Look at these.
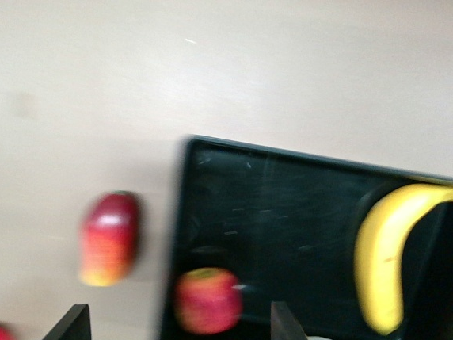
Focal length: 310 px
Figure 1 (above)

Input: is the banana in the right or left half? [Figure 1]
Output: Right
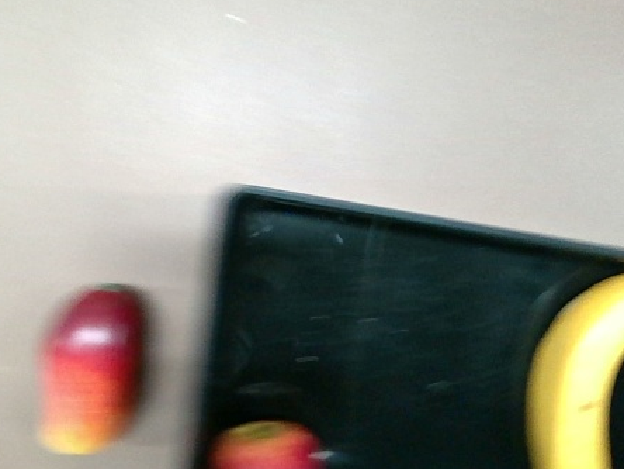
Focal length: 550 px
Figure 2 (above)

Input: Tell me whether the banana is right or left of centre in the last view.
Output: Right
